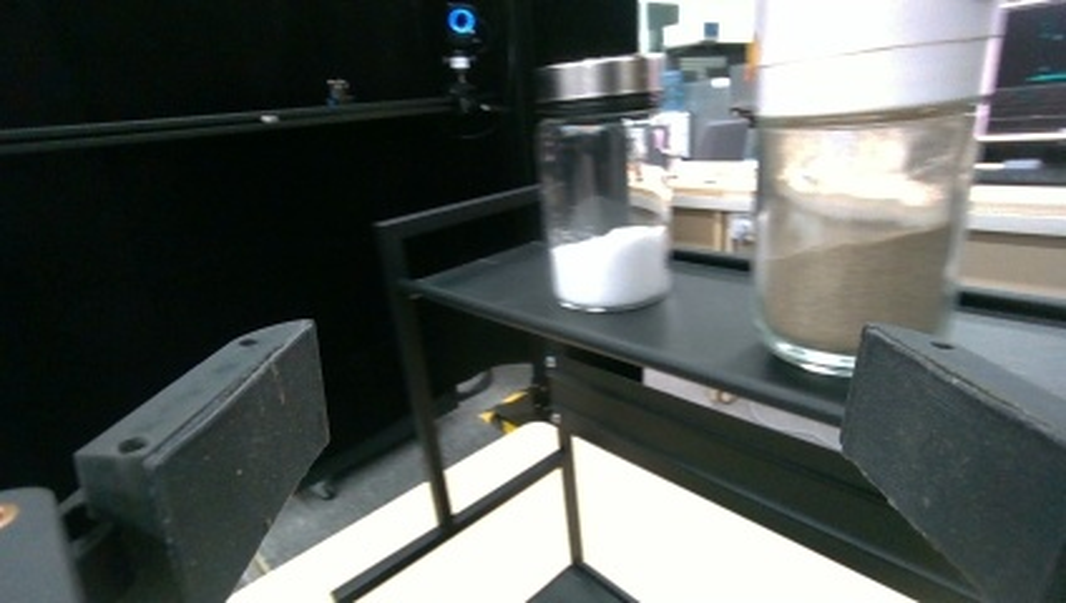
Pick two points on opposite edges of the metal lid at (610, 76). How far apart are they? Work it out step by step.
Actual span ≈ 5.2 cm
Edges: (540, 83), (662, 72)
Span in pixels = √((662 - 540)² + (83 - 72)²) = 122 px
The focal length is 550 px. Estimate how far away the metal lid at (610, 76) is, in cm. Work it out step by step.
Distance from the camera = focal length × actual span / span in pixels = 550 × 5.2 / 122 = 23.4 cm
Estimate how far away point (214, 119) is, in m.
1.062
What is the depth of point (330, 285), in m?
1.348
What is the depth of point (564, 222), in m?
0.237
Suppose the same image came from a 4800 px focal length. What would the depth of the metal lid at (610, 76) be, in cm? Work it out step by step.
Distance from the camera = focal length × actual span / span in pixels = 4800 × 5.2 / 122 = 204.6 cm
